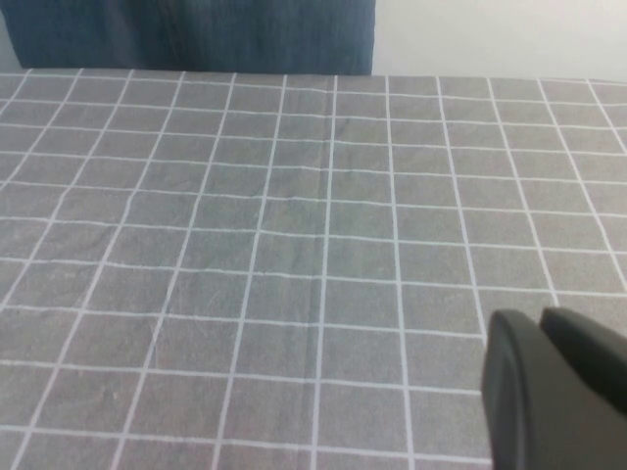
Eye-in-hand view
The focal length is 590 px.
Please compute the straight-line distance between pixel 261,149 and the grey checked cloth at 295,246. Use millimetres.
That's roughly 127 millimetres.
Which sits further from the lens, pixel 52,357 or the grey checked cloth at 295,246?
The grey checked cloth at 295,246, it's more distant.
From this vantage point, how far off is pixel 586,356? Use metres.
Around 0.096 metres.
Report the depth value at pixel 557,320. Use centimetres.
About 10.8 centimetres from the camera.
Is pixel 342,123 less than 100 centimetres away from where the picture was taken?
Yep
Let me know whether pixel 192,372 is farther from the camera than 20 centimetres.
Yep
